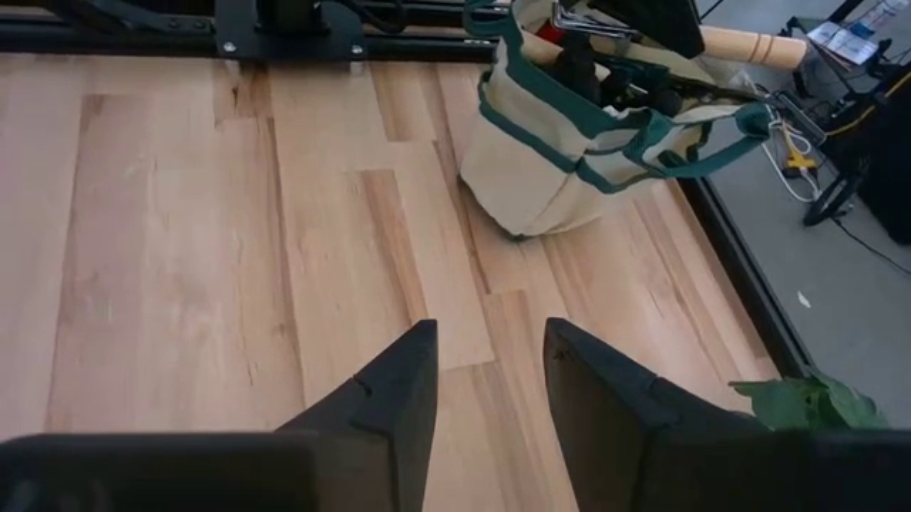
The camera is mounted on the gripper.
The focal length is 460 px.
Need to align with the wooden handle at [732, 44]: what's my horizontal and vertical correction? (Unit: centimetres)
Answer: 16.1 cm right, 8.0 cm up
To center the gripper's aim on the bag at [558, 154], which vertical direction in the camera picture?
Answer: up
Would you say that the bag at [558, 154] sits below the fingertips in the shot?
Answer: no
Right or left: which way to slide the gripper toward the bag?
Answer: right
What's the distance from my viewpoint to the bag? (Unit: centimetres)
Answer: 29.7 cm
